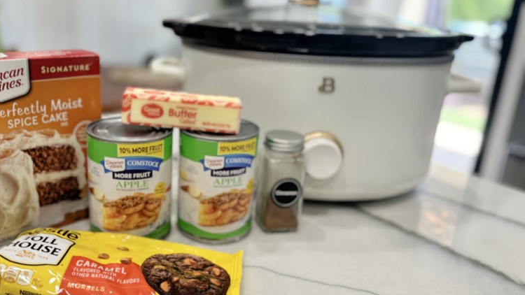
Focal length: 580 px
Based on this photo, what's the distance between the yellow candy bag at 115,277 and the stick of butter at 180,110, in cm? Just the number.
16.6
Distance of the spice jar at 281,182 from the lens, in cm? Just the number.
59.6
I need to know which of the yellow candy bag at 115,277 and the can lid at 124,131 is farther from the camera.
can lid
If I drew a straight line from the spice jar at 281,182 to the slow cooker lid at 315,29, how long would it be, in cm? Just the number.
16.5
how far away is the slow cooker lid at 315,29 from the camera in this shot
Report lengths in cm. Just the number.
61.1
